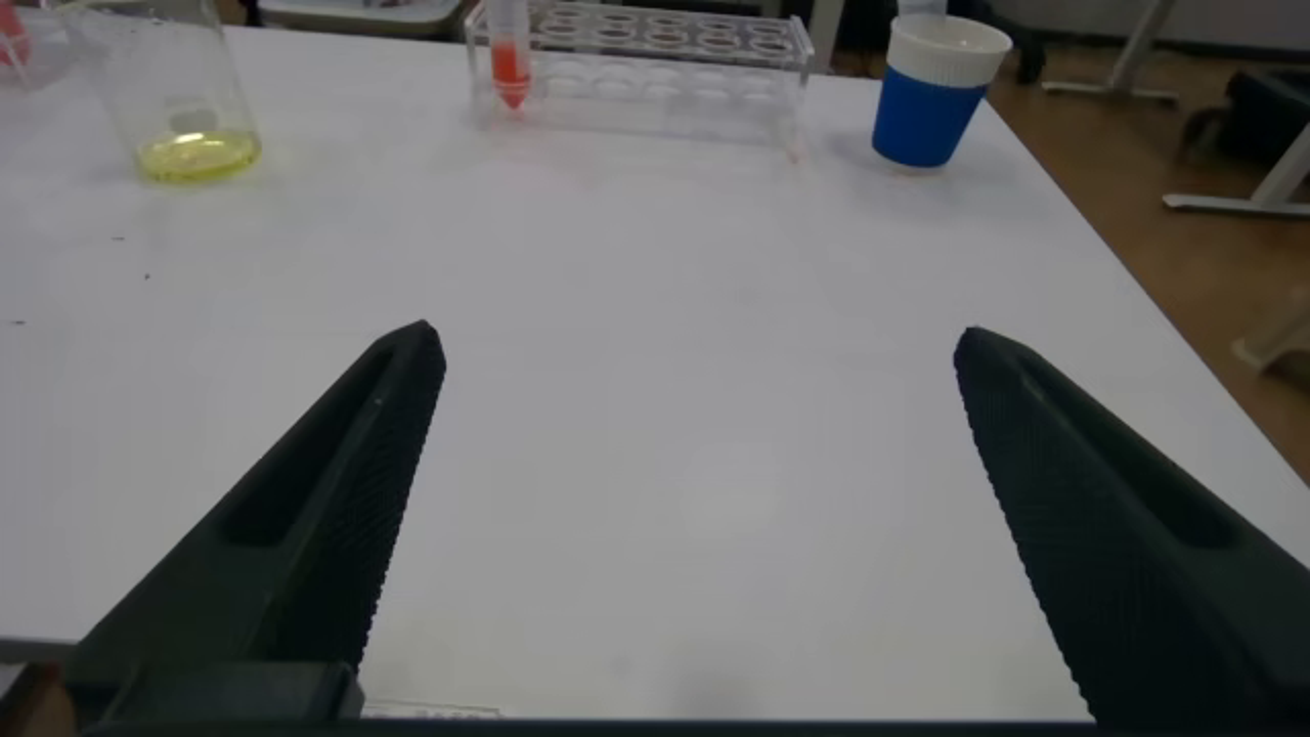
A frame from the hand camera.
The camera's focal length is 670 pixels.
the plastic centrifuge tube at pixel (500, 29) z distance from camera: 0.450 m
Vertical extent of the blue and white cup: 0.093 m
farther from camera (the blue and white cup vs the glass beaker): The blue and white cup
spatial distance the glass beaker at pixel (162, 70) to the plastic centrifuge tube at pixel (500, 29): 0.200 m
